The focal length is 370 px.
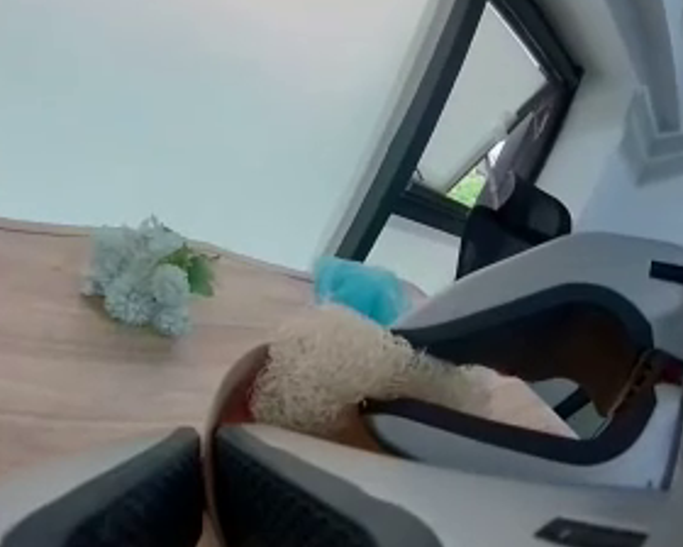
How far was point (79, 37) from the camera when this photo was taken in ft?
1.668

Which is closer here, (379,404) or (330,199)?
(379,404)

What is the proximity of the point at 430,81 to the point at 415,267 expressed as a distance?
31.61 inches

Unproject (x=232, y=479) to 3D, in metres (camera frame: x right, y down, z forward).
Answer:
(-0.026, 0.057, 0.092)

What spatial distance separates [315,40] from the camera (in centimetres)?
85.1

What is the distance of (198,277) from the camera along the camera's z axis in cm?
39.8

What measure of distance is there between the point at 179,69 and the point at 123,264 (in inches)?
23.18

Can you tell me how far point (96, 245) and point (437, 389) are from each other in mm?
355

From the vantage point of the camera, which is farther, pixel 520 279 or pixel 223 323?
pixel 223 323

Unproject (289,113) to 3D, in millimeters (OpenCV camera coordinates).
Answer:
(-120, -421, 919)

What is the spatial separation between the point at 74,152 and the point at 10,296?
538 millimetres

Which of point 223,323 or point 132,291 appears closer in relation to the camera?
point 132,291

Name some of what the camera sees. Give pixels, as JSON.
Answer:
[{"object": "thin brown wall", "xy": [230, 399]}]

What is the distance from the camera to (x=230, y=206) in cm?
96.7

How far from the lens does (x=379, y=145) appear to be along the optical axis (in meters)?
1.159

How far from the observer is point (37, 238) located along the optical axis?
0.350 m

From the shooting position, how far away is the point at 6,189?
56.0 cm

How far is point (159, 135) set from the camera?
28.89 inches
